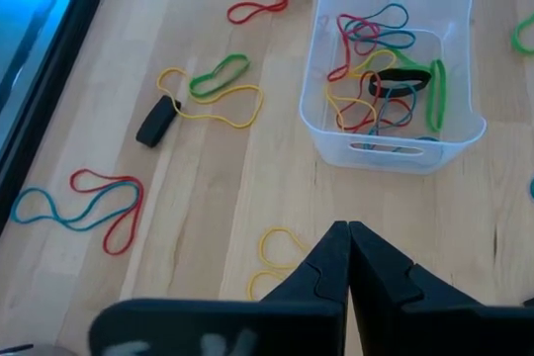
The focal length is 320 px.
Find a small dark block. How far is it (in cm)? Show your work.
Position in the image: (152, 130)
Opposite edges: (144, 143), (171, 100)
Span in the image = √((171 - 144)² + (143 - 100)²) = 51 px
Physical span ≈ 5.4 cm
Distance from the camera = focal length · physical span / span in the image = 320 · 5.4 / 51 = 33.9 cm
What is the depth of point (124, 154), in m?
0.34
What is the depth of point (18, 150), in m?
0.34
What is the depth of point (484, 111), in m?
0.32
